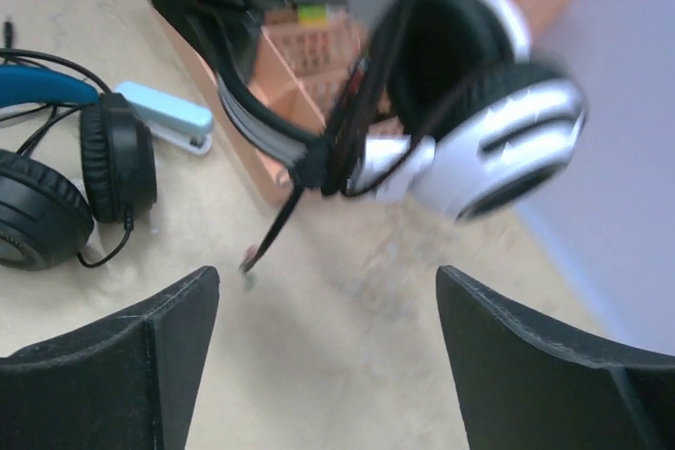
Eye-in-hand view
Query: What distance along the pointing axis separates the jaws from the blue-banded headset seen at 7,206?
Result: 10.2 centimetres
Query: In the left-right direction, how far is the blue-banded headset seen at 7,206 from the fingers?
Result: left: 21.8 centimetres
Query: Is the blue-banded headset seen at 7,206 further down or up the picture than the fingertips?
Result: up
